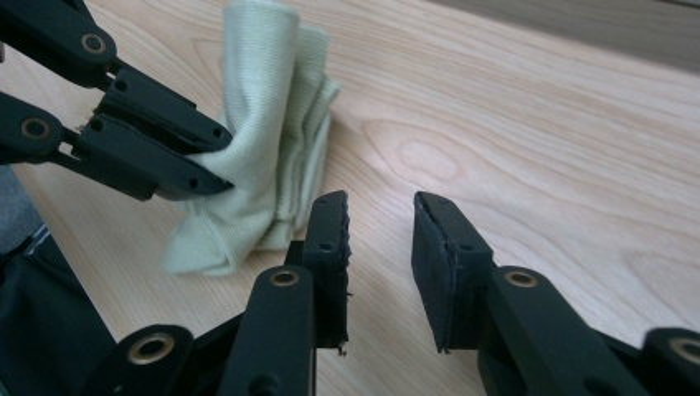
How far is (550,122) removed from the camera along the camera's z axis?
0.122m

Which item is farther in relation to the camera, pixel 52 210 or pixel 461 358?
pixel 52 210

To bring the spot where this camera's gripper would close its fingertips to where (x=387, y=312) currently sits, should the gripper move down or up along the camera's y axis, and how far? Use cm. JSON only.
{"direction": "down", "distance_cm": 3.1}

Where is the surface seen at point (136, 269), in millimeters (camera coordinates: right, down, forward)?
(-94, 32, 157)

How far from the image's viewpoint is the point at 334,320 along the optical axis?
75mm

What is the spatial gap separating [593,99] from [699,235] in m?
0.051

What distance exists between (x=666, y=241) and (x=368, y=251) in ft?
0.282

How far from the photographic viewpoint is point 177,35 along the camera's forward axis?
0.709 ft

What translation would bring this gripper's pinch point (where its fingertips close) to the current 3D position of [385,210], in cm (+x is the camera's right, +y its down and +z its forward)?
(0.4, -0.2, 1.7)

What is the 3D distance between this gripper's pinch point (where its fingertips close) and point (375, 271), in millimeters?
21

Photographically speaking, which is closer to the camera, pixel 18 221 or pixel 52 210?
pixel 52 210

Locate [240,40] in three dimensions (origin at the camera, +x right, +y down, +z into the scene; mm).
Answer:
(-30, -43, 99)

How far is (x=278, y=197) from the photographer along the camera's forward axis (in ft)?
0.433

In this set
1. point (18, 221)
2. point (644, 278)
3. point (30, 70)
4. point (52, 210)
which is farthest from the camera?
point (18, 221)

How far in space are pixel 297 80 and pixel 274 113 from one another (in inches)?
1.07

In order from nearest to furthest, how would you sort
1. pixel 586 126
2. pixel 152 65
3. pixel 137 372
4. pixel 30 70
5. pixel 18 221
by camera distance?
pixel 137 372 → pixel 586 126 → pixel 152 65 → pixel 30 70 → pixel 18 221

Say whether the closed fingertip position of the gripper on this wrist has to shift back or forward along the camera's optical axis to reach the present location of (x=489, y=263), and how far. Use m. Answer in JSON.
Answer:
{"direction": "back", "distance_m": 0.043}

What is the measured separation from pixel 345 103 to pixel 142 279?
4.56 inches

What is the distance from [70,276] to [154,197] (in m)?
0.130

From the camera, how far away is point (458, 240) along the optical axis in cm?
7.3

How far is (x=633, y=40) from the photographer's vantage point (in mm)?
124

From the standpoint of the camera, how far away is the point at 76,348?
22.1cm

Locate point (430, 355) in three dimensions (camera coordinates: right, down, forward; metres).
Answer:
(0.024, 0.048, 0.108)

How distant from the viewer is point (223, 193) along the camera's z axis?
0.389 ft

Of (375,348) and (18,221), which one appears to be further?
(18,221)

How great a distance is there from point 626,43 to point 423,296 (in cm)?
11.6

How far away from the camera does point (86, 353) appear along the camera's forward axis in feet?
0.716
